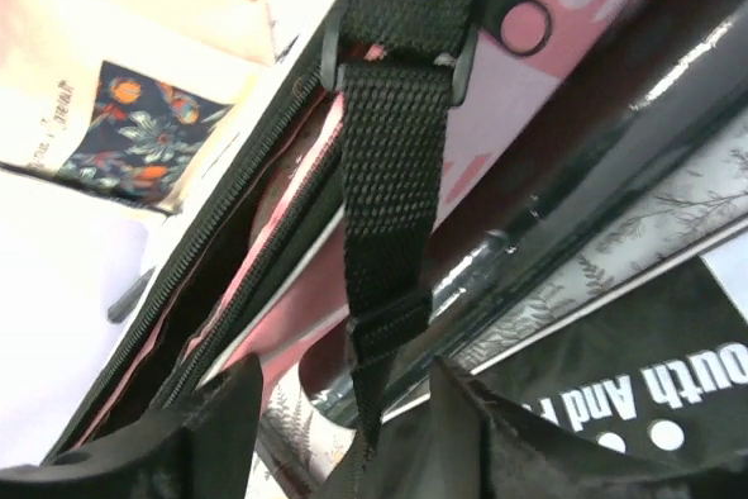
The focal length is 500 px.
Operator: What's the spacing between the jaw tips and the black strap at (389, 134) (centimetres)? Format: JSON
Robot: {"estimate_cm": 8}
